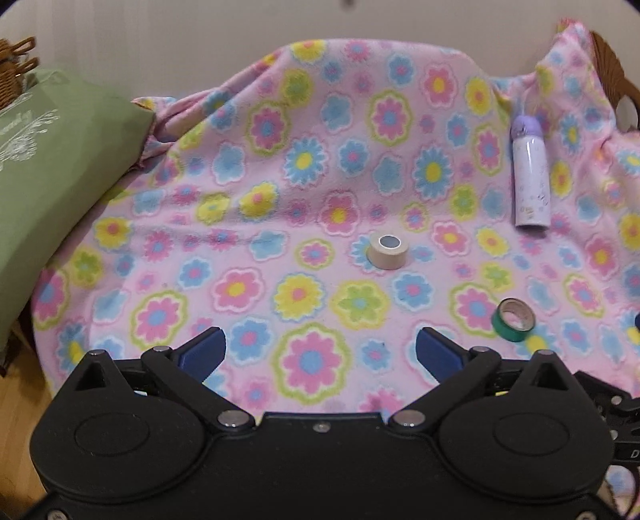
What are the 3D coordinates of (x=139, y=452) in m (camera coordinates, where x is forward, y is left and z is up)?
(0.042, 0.037, -0.038)

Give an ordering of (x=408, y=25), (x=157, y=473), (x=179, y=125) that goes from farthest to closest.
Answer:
(x=179, y=125) → (x=408, y=25) → (x=157, y=473)

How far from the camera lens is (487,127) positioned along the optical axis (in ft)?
1.265

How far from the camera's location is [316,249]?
38.0 centimetres

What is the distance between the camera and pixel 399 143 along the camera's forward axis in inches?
15.65

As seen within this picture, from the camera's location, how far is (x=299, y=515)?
1.36 inches

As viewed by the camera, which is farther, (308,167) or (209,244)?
(308,167)

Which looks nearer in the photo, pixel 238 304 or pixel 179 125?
pixel 238 304

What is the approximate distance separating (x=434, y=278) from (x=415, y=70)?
0.997 feet

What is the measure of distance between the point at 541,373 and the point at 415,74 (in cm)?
43.1

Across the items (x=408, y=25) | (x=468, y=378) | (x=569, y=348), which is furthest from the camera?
(x=408, y=25)

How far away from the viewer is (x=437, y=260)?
36.4cm

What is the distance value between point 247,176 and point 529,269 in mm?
428

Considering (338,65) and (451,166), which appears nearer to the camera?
(338,65)

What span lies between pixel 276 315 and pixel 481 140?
1.294ft

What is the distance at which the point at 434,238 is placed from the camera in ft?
1.307

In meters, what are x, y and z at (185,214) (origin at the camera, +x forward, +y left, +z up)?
(0.391, 0.199, 0.067)

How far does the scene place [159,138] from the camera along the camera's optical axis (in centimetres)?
44.2

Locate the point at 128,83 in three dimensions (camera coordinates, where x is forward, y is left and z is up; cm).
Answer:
(38.8, 36.0, 32.7)

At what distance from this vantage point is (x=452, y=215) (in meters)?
0.421

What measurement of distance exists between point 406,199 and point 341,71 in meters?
0.212

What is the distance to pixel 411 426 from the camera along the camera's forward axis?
56 millimetres

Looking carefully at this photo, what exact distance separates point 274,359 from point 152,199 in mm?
295
